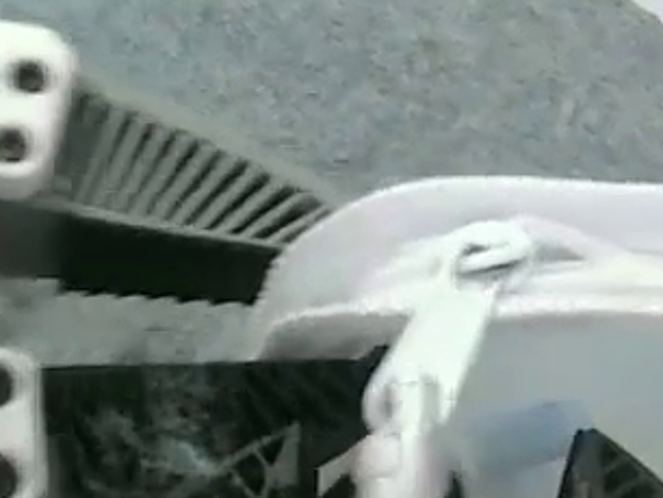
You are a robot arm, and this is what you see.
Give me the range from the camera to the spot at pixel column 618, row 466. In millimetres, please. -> I'd estimate 121 millimetres.
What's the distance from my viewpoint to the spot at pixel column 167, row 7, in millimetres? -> Approximately 409 millimetres.
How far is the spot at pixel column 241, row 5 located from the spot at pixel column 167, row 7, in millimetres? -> Around 30 millimetres, point to point.
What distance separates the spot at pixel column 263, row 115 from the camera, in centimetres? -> 38.5 centimetres, roughly.
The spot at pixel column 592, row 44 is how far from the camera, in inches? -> The depth is 17.4 inches.
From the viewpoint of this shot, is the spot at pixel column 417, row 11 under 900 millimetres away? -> Yes.
